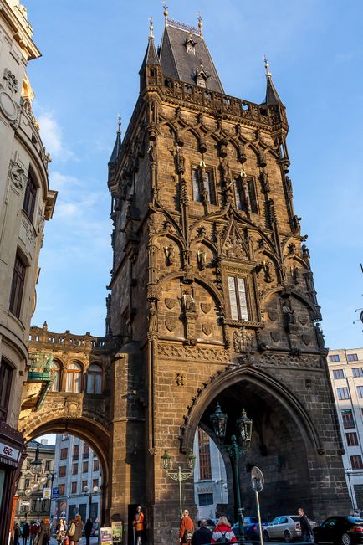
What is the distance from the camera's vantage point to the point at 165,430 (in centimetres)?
1961

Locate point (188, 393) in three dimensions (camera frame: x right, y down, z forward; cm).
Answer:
(30, 519, 2075)

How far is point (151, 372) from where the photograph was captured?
20.4 m

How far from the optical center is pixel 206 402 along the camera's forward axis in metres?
21.0

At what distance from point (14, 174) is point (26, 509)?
57.1 meters

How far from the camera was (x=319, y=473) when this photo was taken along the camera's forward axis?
836 inches

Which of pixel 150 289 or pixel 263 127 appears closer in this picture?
pixel 150 289

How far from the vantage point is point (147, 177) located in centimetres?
2659

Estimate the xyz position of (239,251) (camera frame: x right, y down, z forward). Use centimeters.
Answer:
(305, -110, 2541)

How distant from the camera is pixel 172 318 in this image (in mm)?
22109

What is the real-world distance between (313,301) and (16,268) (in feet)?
53.1

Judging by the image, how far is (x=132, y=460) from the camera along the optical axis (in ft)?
65.0

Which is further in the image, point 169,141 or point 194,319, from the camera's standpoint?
point 169,141

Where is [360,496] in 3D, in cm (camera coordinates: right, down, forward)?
(1818, 2272, 4909)

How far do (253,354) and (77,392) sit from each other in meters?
8.58

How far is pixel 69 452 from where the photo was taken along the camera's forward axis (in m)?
62.6

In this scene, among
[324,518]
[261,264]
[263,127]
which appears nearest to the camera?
[324,518]

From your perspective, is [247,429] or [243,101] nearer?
[247,429]

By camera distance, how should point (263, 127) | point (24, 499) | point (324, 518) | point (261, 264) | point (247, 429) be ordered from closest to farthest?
1. point (247, 429)
2. point (324, 518)
3. point (261, 264)
4. point (263, 127)
5. point (24, 499)

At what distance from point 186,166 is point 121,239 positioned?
7.12m

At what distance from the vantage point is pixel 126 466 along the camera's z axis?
1962 centimetres

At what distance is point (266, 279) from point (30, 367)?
42.0ft

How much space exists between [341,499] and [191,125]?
20.9m
